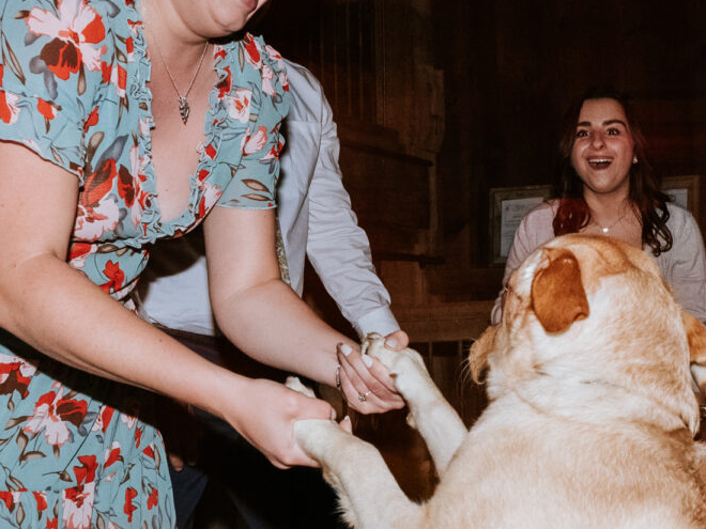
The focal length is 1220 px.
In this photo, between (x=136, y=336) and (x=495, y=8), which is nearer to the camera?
(x=136, y=336)

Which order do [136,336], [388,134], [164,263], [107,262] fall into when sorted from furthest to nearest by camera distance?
[388,134] > [164,263] > [107,262] > [136,336]

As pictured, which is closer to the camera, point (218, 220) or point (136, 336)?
point (136, 336)

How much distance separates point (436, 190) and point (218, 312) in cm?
473

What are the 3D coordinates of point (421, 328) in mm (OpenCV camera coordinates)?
(337, 312, 5993)

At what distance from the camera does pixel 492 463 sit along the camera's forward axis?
2077 mm

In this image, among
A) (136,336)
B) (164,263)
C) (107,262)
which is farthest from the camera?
(164,263)

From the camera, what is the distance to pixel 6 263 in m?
1.68

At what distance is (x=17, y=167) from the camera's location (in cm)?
171

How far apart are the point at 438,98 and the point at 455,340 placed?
1.58m

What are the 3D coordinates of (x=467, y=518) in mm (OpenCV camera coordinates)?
(188, 415, 2018)

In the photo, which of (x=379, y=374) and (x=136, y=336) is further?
(x=379, y=374)

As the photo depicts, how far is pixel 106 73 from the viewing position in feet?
5.97

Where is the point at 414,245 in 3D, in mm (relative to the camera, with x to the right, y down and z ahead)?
(342, -109, 6794)

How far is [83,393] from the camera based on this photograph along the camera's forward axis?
197 cm

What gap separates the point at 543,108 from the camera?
6755 millimetres

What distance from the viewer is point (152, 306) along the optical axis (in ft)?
11.8

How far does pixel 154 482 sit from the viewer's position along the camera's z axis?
212 centimetres

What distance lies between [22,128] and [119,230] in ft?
0.90

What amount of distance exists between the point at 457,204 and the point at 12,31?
5.35 meters

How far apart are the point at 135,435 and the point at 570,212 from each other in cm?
328

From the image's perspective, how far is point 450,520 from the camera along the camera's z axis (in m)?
2.02

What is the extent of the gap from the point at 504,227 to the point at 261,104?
4.66m
